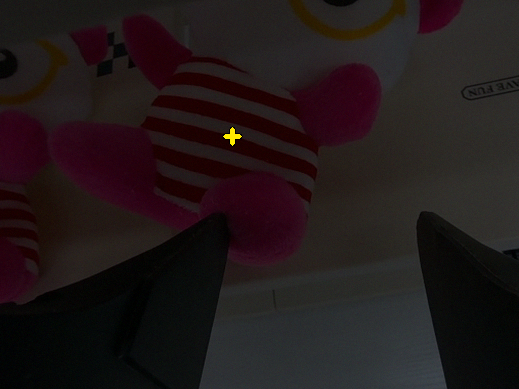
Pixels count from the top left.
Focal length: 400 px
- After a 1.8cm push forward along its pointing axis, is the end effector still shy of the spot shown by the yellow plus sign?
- yes
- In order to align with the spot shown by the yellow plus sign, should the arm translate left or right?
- That's left.
